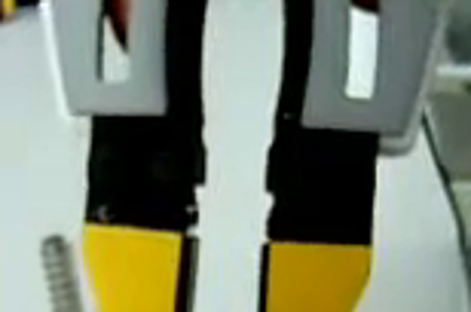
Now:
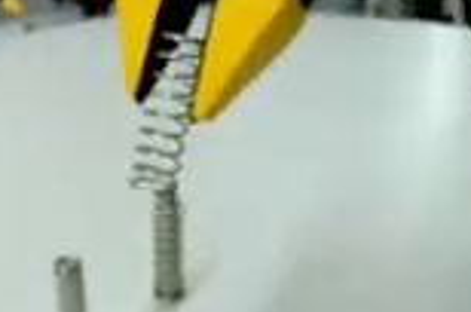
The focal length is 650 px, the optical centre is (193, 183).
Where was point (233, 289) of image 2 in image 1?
out of view
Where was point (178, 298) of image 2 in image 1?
out of view
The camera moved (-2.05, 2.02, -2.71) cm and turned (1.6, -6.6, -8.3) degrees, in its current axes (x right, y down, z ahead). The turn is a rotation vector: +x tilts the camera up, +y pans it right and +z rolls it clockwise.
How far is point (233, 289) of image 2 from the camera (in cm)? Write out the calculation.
In image 1: out of view, so can't triangulate
Estimated depth ≈ 35.1 cm
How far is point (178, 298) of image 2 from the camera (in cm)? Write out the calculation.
In image 1: out of view, so can't triangulate
Estimated depth ≈ 34.0 cm
